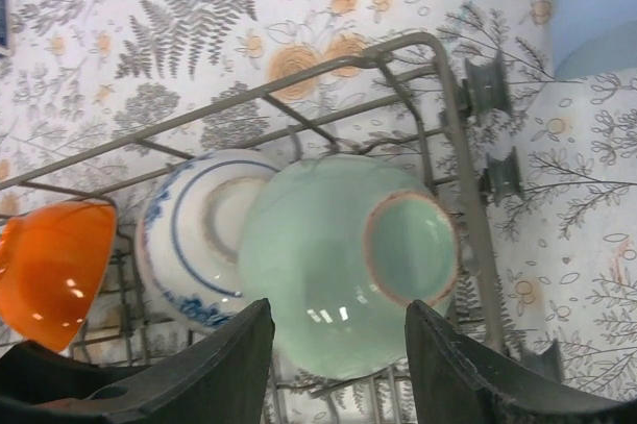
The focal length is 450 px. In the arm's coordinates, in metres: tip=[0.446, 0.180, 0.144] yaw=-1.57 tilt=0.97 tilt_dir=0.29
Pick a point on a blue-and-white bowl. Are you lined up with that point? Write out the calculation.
Blue-and-white bowl: at (190, 226)
Where the gripper would land if lowered straight down: (373, 303)
Error right in the image ~ -0.098 m
Error up in the image ~ 0.036 m
Image right, in the arm's axes = (cos(yaw), sin(yaw)) = (cos(-1.57), sin(-1.57)) = (0.001, -1.000)
Image up, in the arm's axes = (-sin(yaw), cos(yaw)) = (1.000, 0.001)
Move = error right * image right + error up * image up = -0.098 * (0.001, -1.000) + 0.036 * (1.000, 0.001) = (0.036, 0.098) m
Target = tip + move = (0.446, 0.180) + (0.036, 0.098) = (0.482, 0.278) m
Distance to move = sqrt(0.036**2 + 0.098**2) = 0.104 m
Lined up (within 0.02 m)? 0.104 >= 0.02, so no
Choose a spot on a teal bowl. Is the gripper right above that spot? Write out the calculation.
Teal bowl: at (349, 252)
Where the gripper would land if lowered straight down: (373, 303)
Error right in the image ~ -0.009 m
Error up in the image ~ 0.021 m
Image right, in the arm's axes = (cos(yaw), sin(yaw)) = (cos(-1.57), sin(-1.57)) = (0.001, -1.000)
Image up, in the arm's axes = (-sin(yaw), cos(yaw)) = (1.000, 0.001)
Move = error right * image right + error up * image up = -0.009 * (0.001, -1.000) + 0.021 * (1.000, 0.001) = (0.021, 0.009) m
Target = tip + move = (0.446, 0.180) + (0.021, 0.009) = (0.467, 0.189) m
Distance to move = sqrt(0.021**2 + 0.009**2) = 0.023 m
Lined up (within 0.02 m)? 0.023 >= 0.02, so no
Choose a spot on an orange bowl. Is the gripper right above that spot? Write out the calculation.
Orange bowl: at (45, 273)
Where the gripper would land if lowered straight down: (373, 303)
Error right in the image ~ -0.235 m
Error up in the image ~ 0.013 m
Image right, in the arm's axes = (cos(yaw), sin(yaw)) = (cos(-1.57), sin(-1.57)) = (0.001, -1.000)
Image up, in the arm's axes = (-sin(yaw), cos(yaw)) = (1.000, 0.001)
Move = error right * image right + error up * image up = -0.235 * (0.001, -1.000) + 0.013 * (1.000, 0.001) = (0.013, 0.235) m
Target = tip + move = (0.446, 0.180) + (0.013, 0.235) = (0.459, 0.415) m
Distance to move = sqrt(0.013**2 + 0.235**2) = 0.235 m
Lined up (within 0.02 m)? 0.235 >= 0.02, so no
